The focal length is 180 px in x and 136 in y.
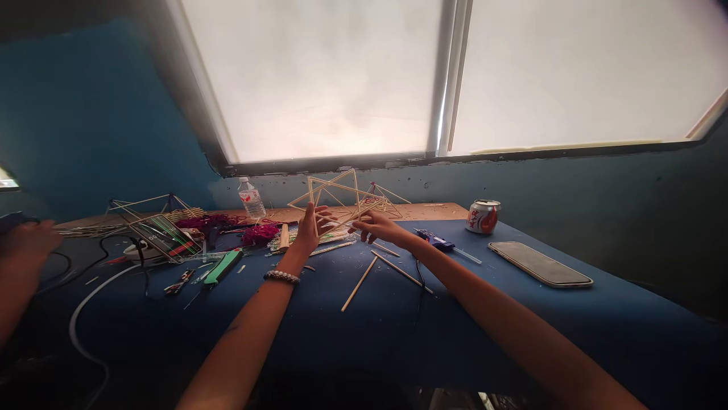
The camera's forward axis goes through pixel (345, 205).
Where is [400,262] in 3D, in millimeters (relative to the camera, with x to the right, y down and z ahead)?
(122, 169, 401)

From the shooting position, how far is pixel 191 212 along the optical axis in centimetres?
74.1

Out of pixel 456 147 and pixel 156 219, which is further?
pixel 456 147

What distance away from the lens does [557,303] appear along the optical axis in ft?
0.87

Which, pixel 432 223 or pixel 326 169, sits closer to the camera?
pixel 432 223

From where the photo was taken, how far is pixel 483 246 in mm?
441

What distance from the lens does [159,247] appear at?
0.43m

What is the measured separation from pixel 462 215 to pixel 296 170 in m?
0.73

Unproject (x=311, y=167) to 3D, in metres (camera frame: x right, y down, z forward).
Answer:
(-0.155, -0.229, 0.830)

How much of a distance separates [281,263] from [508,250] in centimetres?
48.8

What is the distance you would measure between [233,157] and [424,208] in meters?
0.90

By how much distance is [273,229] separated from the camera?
0.54m

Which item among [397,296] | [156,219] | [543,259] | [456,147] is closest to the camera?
[397,296]

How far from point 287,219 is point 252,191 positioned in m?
0.20

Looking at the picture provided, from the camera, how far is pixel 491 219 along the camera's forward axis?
0.48m

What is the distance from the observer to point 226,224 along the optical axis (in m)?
0.67

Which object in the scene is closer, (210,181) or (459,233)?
(459,233)

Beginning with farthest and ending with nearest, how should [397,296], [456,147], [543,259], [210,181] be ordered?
1. [210,181]
2. [456,147]
3. [543,259]
4. [397,296]

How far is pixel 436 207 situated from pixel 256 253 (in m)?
0.68

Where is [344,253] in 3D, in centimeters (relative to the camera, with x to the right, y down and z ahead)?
(-0.2, 16.0, 44.9)

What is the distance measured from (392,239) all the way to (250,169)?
81.1 cm

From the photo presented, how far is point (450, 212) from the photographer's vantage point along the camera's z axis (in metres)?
0.68

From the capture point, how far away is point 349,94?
67.8cm
